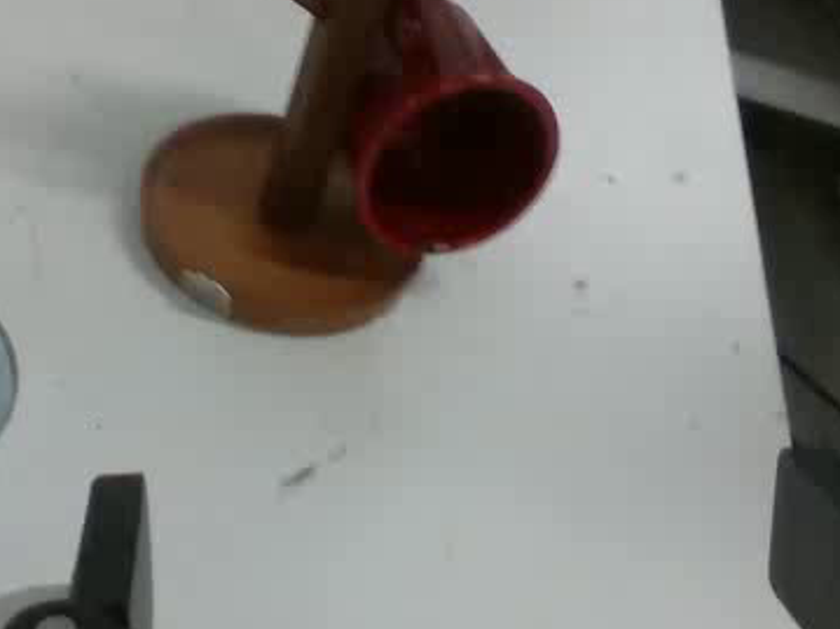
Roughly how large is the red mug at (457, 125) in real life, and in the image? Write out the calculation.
True span ~ 10.2 cm
Edge pixels: (412, 252), (487, 43)
Span in the image = sqrt((487 - 412)**2 + (252 - 43)**2) = 222 px
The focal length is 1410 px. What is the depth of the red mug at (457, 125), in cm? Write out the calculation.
Depth = focal length * true span / span in the image = 1410 * 10.2 / 222 = 64.8 cm
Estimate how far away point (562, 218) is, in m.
0.783
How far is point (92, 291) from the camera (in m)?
0.669
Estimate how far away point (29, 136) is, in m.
0.731
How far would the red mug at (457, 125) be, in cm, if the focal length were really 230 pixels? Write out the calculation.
Depth = focal length * true span / span in the image = 230 * 10.2 / 222 = 10.6 cm
